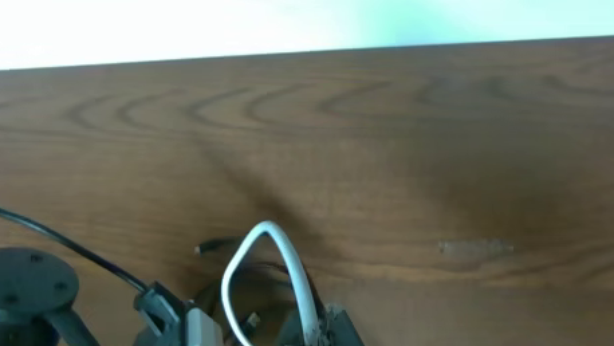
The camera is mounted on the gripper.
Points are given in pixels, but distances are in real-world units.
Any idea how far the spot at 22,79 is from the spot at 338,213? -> ~0.596 meters
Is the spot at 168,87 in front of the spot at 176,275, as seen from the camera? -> no
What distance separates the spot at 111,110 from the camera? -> ~0.674 meters
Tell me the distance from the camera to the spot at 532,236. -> ~0.486 meters
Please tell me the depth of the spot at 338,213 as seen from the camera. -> ~0.535 meters
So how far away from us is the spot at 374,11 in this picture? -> ~0.593 meters
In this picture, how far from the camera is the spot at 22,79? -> ~0.738 meters
